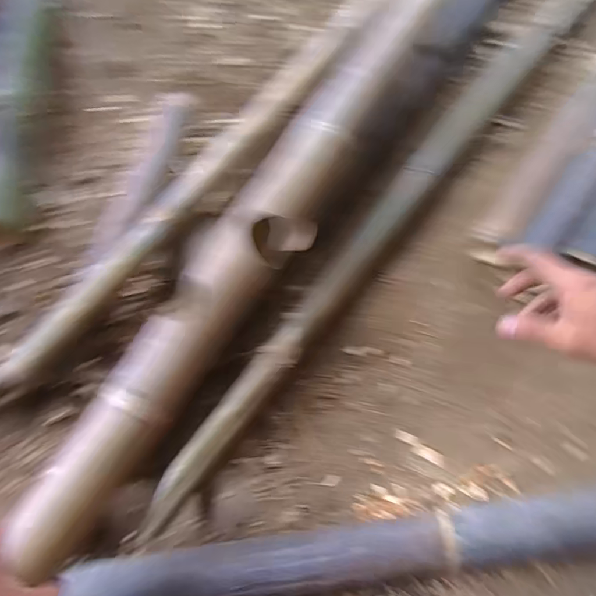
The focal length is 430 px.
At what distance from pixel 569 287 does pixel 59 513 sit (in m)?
0.518

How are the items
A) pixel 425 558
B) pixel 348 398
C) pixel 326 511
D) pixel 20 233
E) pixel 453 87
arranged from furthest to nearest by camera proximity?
1. pixel 453 87
2. pixel 20 233
3. pixel 348 398
4. pixel 326 511
5. pixel 425 558

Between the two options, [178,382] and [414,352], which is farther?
[414,352]

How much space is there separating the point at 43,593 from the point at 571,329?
0.523 meters

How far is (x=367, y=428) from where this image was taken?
0.637 metres

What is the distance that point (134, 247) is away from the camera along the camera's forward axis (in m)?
0.657

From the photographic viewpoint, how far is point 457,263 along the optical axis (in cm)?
69.3

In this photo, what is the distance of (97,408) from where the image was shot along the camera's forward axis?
17.99 inches

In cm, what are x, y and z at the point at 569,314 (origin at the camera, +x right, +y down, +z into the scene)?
(22.8, 1.5, 35.7)

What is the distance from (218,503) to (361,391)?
26.3 cm

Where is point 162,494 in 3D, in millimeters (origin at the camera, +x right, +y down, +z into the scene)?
(-179, 262, 555)

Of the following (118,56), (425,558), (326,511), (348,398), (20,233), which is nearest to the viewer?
(425,558)

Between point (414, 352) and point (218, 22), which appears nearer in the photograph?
point (414, 352)

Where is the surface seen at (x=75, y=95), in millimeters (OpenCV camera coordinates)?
(-413, -373, 841)

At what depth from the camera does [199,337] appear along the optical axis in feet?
1.722

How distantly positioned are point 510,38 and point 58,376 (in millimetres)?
986

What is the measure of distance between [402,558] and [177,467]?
312mm

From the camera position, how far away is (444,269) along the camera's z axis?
2.295 ft

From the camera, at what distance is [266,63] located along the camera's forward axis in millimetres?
854

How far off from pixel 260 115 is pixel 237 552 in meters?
0.692

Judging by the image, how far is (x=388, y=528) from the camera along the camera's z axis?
1.708 feet

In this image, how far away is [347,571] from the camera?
1.637 ft

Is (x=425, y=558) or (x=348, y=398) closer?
(x=425, y=558)
